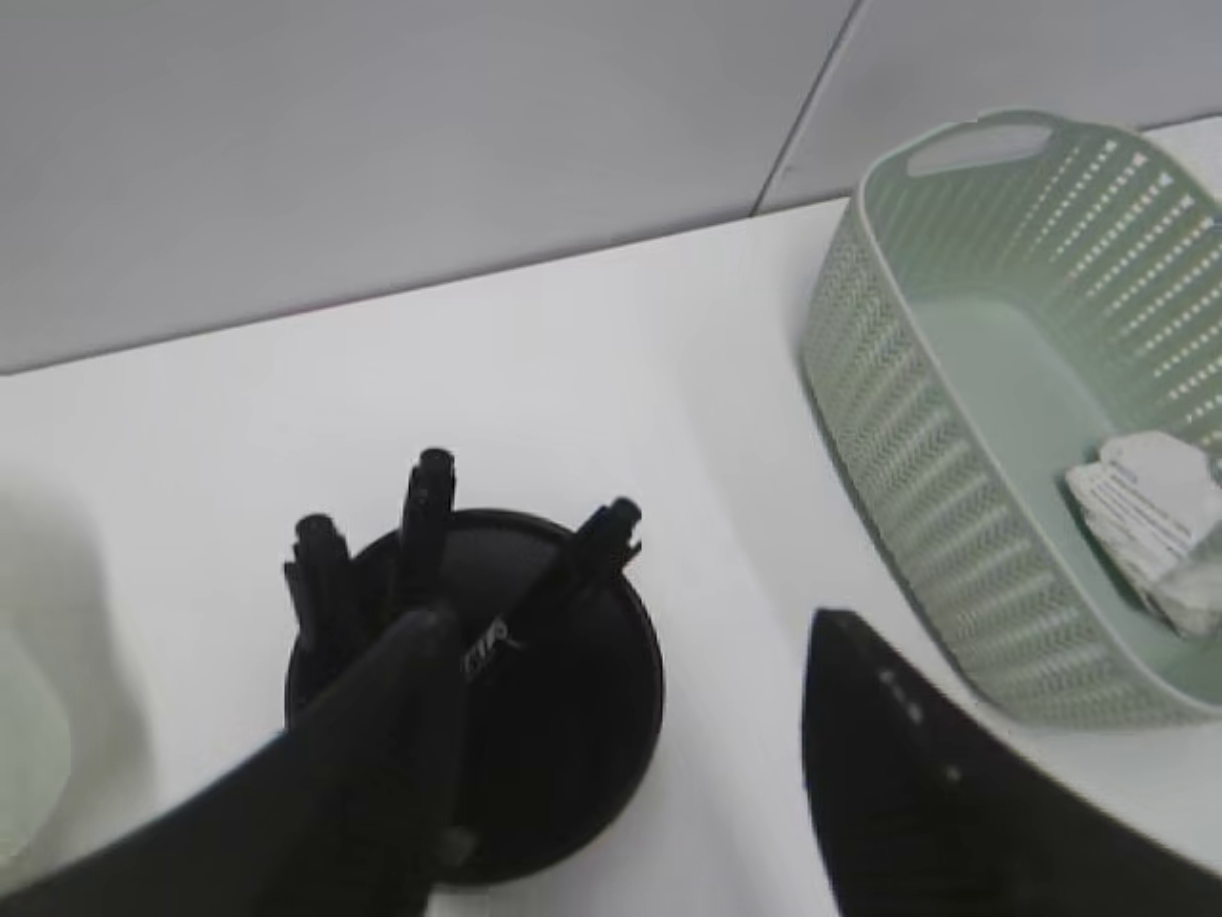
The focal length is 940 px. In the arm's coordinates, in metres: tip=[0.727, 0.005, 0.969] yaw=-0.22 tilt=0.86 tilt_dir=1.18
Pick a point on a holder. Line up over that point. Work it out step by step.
Holder: at (564, 717)
Where the gripper would land: (500, 823)
Error right in the image ~ 0.008 m
Error up in the image ~ 0.018 m
Image right, in the arm's axes = (cos(yaw), sin(yaw)) = (cos(-0.22), sin(-0.22)) = (0.976, -0.218)
Image up, in the arm's axes = (-sin(yaw), cos(yaw)) = (0.218, 0.976)
Move = error right * image right + error up * image up = 0.008 * (0.976, -0.218) + 0.018 * (0.218, 0.976) = (0.012, 0.016) m
Target = tip + move = (0.727, 0.005) + (0.012, 0.016) = (0.739, 0.021) m
Distance to move = sqrt(0.012**2 + 0.016**2) = 0.02000 m
Lined up to begin with (within 0.02 m)? 0.02000 >= 0.02, so no
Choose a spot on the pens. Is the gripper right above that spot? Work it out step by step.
Pens: at (422, 499)
Where the gripper would land: (500, 823)
Error right in the image ~ -0.031 m
Error up in the image ~ 0.057 m
Image right, in the arm's axes = (cos(yaw), sin(yaw)) = (cos(-0.22), sin(-0.22)) = (0.976, -0.218)
Image up, in the arm's axes = (-sin(yaw), cos(yaw)) = (0.218, 0.976)
Move = error right * image right + error up * image up = -0.031 * (0.976, -0.218) + 0.057 * (0.218, 0.976) = (-0.018, 0.062) m
Target = tip + move = (0.727, 0.005) + (-0.018, 0.062) = (0.709, 0.067) m
Distance to move = sqrt((-0.018)**2 + 0.062**2) = 0.065 m
Lined up (within 0.02 m)? 0.065 >= 0.02, so no
